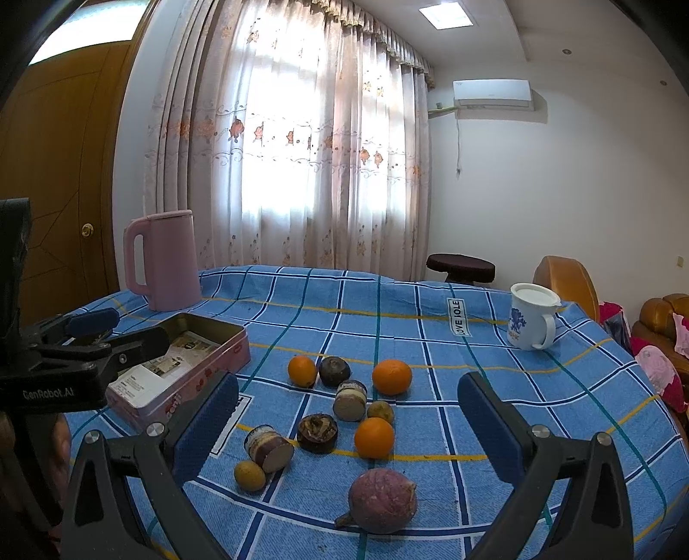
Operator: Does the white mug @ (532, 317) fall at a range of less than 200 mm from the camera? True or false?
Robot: false
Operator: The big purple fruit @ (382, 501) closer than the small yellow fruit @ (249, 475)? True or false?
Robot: true
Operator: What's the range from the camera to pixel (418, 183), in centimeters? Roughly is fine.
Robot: roughly 227 cm
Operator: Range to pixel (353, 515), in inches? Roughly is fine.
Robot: roughly 5 in
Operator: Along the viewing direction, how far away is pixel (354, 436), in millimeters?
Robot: roughly 214 mm
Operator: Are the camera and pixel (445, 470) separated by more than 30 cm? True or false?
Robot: false
